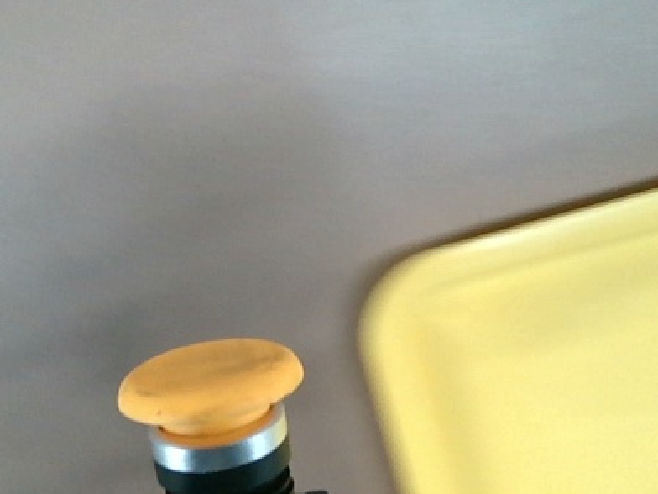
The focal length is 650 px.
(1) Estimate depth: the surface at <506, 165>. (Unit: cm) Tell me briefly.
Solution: Estimated at 27.0 cm.
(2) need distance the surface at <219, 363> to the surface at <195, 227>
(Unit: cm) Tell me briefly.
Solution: Best guess: 13.8 cm.
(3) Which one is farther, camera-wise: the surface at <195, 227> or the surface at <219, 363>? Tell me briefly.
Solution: Looks like the surface at <195, 227>.
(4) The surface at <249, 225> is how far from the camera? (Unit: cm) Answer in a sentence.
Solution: The depth is 27.6 cm.
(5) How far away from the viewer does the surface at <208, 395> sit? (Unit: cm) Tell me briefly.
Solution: About 13.0 cm.
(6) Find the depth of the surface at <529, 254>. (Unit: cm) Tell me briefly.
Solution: Roughly 25.3 cm.
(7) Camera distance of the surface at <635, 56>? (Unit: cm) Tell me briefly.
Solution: Around 26.1 cm.
